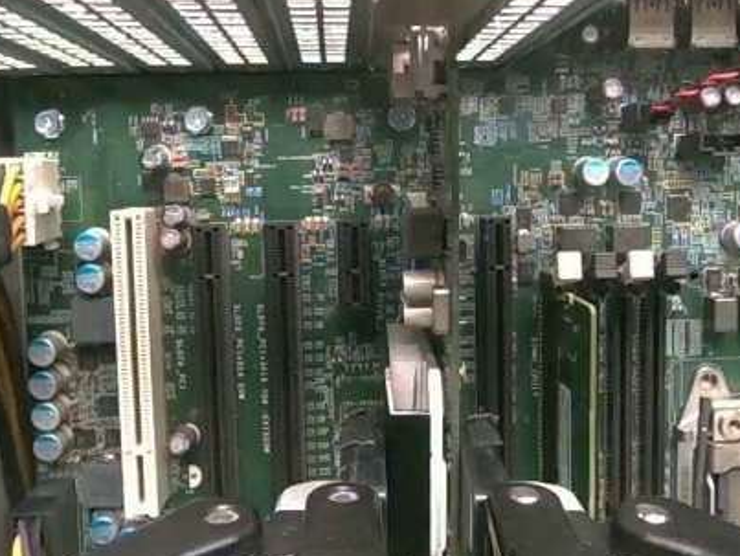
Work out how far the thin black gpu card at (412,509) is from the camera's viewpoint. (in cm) It's roughly 13.2 centimeters from the lens.
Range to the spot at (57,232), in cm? Close to 20.4 centimeters.
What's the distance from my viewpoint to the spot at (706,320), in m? Its depth is about 0.218 meters.
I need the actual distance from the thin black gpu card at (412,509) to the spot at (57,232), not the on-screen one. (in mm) 131 millimeters or so.
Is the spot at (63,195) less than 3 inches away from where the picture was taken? nope
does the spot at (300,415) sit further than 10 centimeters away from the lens yep
